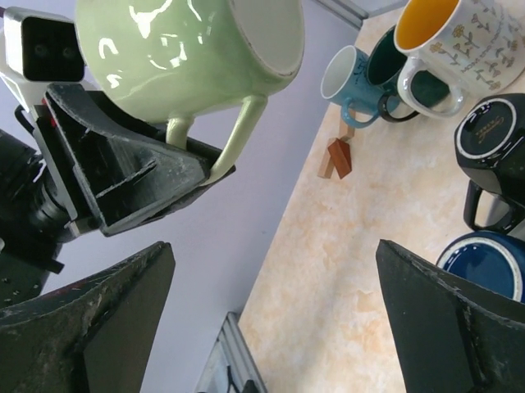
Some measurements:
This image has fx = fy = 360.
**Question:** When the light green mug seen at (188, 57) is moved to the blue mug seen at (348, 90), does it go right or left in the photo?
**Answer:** right

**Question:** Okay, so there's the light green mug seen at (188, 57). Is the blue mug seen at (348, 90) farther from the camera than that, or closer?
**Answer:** farther

